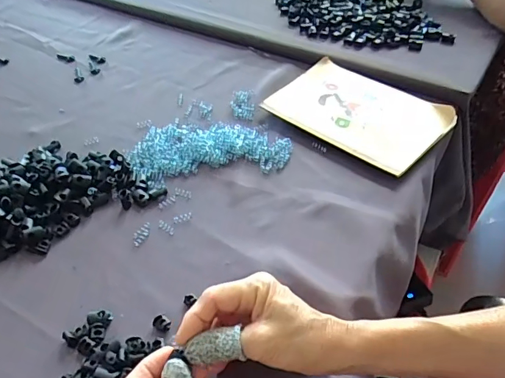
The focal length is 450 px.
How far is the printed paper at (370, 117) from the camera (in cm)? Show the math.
Edge pixels: (260, 105), (456, 122)
Actual span ≈ 25.4 cm
Span in the image = √((456 - 260)² + (122 - 105)²) = 197 px
Depth = focal length · actual span / span in the image = 450 · 25.4 / 197 = 58.0 cm
